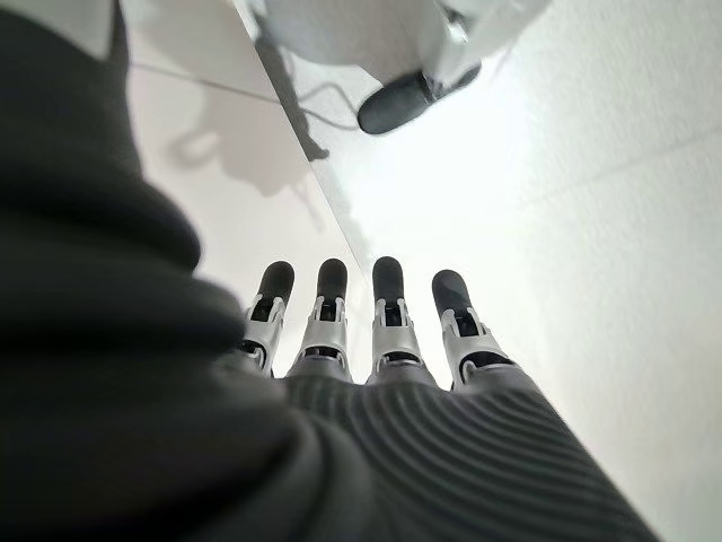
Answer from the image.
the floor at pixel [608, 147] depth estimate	454 millimeters.
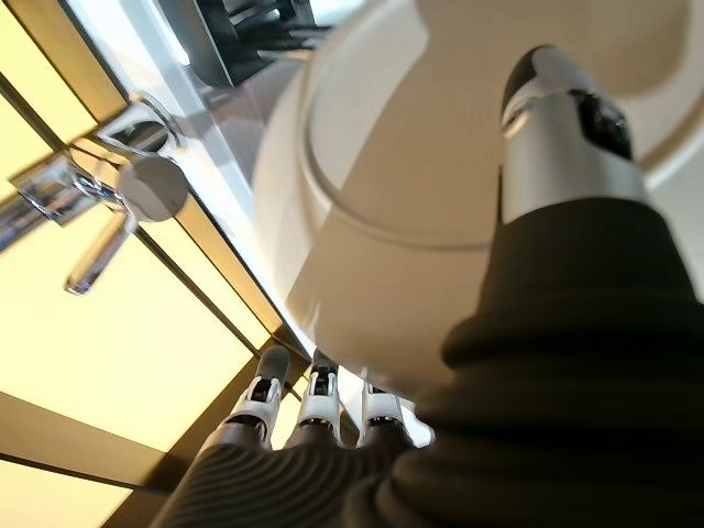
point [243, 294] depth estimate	461 millimeters.
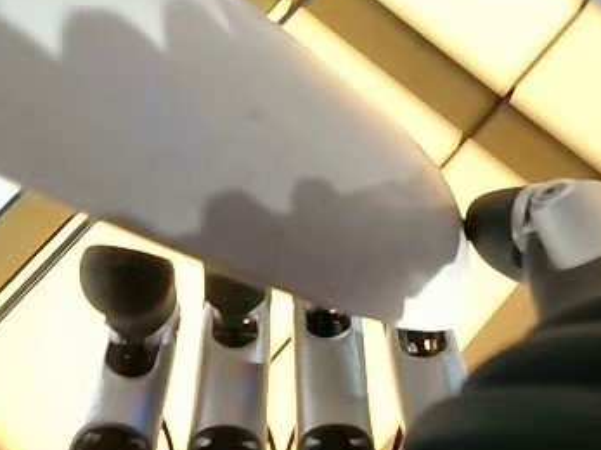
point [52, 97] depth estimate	59 millimeters.
